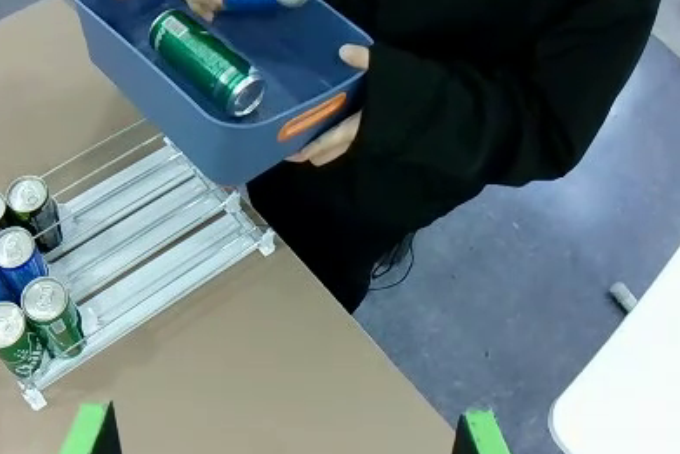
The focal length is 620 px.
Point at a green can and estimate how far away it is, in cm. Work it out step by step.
Location: (204, 60)
Opposite edges: (190, 82), (223, 44)
Span in the image = √((223 - 190)² + (82 - 44)²) = 50 px
True span ≈ 5.1 cm
Depth = focal length · true span / span in the image = 620 · 5.1 / 50 = 63.2 cm
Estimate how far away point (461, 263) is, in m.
1.91
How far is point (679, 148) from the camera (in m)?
2.30
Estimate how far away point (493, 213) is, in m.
2.02
